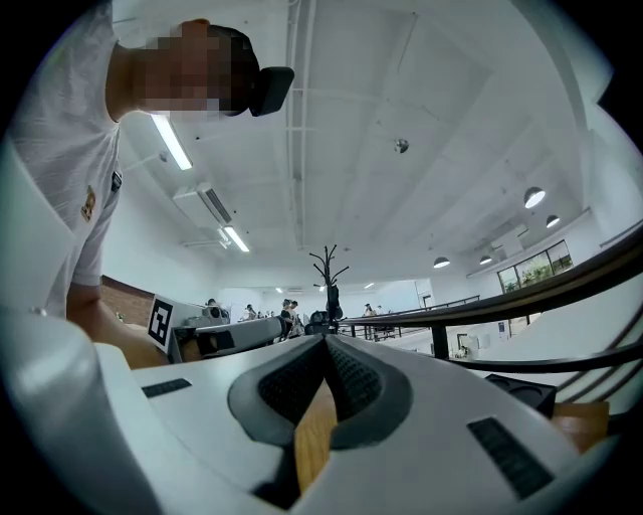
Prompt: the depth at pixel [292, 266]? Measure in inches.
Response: Pixel [292, 266] sits about 231.9 inches away.

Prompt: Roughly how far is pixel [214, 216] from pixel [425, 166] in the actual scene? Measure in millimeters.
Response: My estimate is 4985 millimeters.

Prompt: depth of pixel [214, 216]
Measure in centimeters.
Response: Approximately 282.0 centimeters.

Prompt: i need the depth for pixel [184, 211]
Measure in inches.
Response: It's 98.3 inches away.

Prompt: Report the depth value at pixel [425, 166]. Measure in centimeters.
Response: Around 286.6 centimeters.

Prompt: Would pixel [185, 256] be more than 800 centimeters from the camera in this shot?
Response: no

